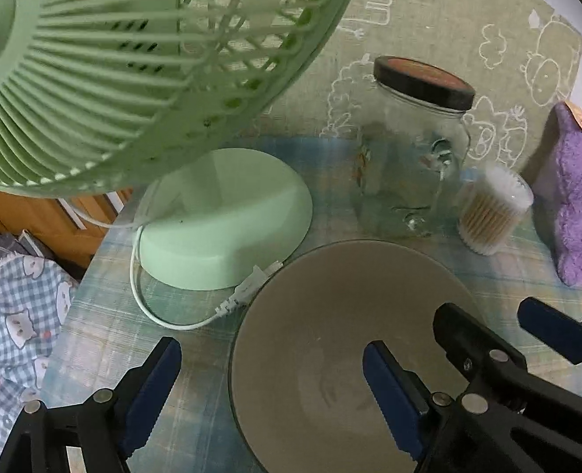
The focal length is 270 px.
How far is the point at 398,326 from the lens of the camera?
0.14m

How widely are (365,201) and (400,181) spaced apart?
4.3 cm

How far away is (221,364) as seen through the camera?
16.0 centimetres

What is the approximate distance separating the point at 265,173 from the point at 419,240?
0.15 m

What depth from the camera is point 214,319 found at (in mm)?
175

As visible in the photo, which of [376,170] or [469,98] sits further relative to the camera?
[376,170]

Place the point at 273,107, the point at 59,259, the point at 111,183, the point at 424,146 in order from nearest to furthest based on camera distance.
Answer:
the point at 111,183
the point at 424,146
the point at 273,107
the point at 59,259

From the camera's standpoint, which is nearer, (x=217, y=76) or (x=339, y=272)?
(x=217, y=76)

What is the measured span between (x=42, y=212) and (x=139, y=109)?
62.1cm

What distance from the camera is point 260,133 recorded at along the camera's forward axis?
31.3 cm

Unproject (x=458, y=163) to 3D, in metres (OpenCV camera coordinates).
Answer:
(0.111, -0.051, 0.151)

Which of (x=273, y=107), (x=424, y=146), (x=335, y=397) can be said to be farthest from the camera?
(x=273, y=107)

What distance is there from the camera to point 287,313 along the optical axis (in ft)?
0.40

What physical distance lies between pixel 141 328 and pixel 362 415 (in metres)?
0.16

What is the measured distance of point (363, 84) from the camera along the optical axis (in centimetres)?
25.0

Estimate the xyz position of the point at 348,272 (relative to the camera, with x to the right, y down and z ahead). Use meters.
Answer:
(0.029, 0.018, 0.133)

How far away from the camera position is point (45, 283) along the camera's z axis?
0.44 m

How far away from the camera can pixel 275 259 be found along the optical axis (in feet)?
0.67

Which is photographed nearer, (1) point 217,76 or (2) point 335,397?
(1) point 217,76

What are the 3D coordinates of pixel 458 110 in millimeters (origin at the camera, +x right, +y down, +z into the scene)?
(103, -80, 131)

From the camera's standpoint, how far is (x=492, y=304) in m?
0.18

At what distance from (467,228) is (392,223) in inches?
3.39

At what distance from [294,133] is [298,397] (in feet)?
0.92
